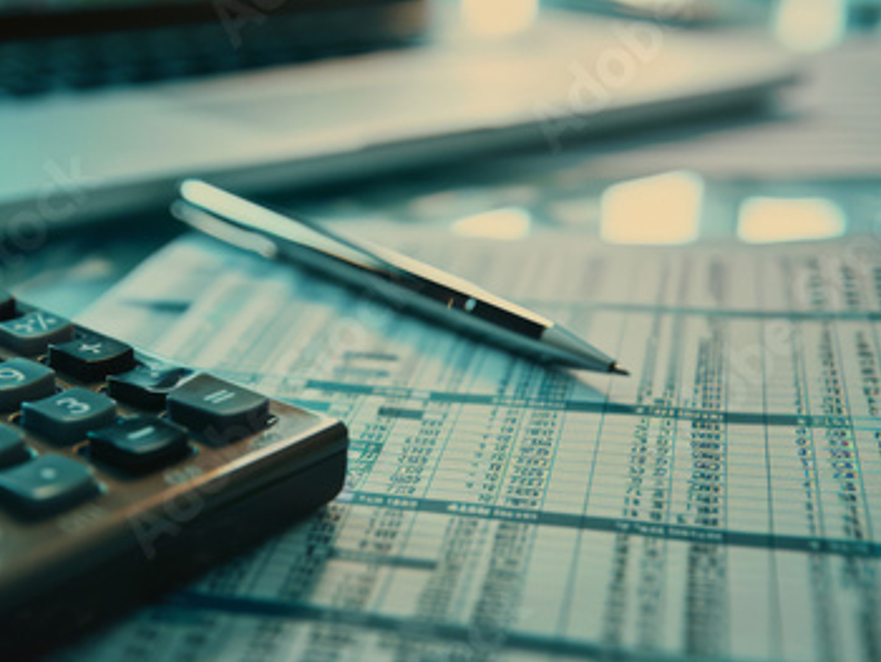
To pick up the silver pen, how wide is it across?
1.0 cm
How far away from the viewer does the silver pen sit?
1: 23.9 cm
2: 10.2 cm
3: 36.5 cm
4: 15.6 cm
3
